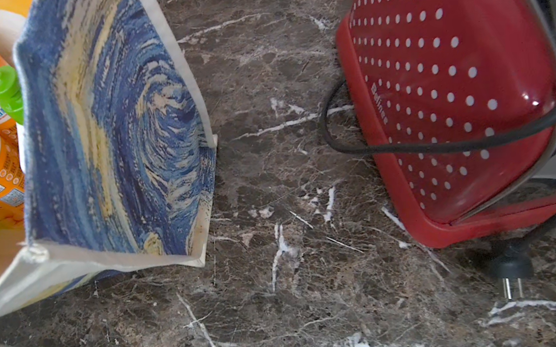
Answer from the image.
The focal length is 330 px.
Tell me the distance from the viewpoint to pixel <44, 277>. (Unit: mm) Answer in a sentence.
Measured from the camera, pixel <44, 277> is 110 mm away.
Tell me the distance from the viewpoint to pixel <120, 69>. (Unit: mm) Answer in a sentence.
Measured from the camera, pixel <120, 69> is 186 mm away.
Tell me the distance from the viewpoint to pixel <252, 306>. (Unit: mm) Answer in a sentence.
Measured from the camera, pixel <252, 306> is 342 mm away.
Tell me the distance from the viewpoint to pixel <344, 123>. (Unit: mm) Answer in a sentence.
Measured from the camera, pixel <344, 123> is 432 mm away.
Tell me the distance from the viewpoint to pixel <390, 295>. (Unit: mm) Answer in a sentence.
Measured from the camera, pixel <390, 295> is 356 mm away.
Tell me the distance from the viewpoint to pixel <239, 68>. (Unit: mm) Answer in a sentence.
Measured from the camera, pixel <239, 68> is 461 mm away.
